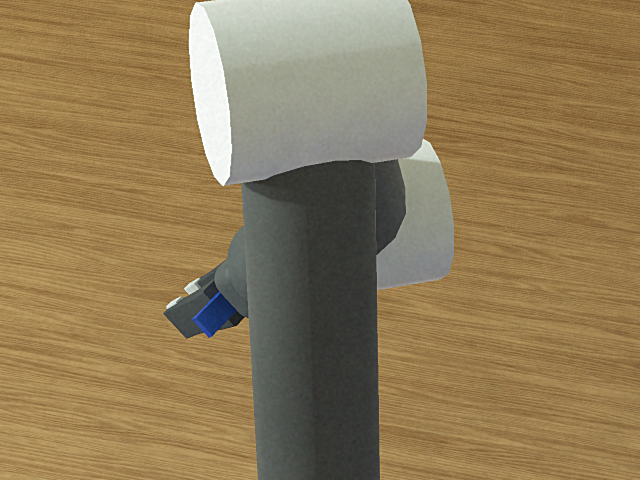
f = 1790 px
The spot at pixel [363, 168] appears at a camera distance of seventy-seven centimetres.
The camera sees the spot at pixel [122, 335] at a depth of two hundred thirty-four centimetres.
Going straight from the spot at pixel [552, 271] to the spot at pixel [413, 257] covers one hundred fifty-five centimetres.
